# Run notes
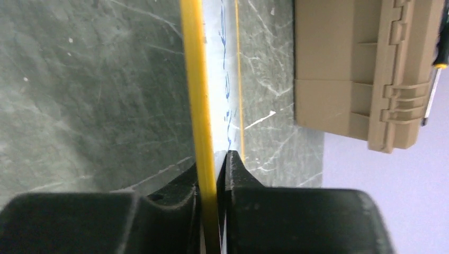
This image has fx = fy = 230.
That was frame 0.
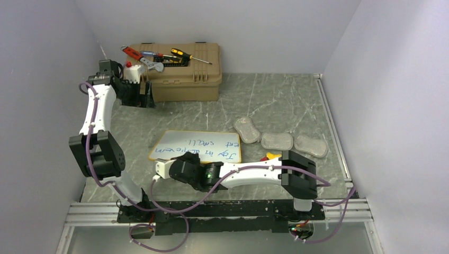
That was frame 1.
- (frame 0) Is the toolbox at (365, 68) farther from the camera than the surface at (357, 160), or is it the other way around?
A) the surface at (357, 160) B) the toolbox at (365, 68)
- A)
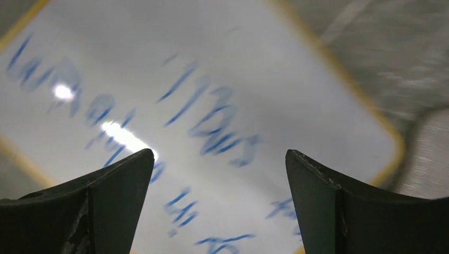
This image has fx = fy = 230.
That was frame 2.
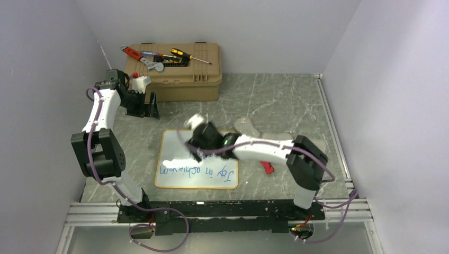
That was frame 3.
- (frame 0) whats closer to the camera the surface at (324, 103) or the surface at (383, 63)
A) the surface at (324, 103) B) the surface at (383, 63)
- B)
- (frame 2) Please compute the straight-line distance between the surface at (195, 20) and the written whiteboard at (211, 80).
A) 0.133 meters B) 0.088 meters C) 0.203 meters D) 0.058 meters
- D)
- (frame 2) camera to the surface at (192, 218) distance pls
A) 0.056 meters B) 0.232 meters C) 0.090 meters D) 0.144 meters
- B)
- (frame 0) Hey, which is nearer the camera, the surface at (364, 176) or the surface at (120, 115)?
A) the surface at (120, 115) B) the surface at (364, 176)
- A)
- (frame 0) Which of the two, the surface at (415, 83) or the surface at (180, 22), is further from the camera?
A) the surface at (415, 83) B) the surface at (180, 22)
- A)
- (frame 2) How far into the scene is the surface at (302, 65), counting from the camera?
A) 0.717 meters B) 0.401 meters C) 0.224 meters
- C)
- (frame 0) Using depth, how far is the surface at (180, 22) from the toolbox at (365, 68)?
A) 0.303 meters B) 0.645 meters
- A)
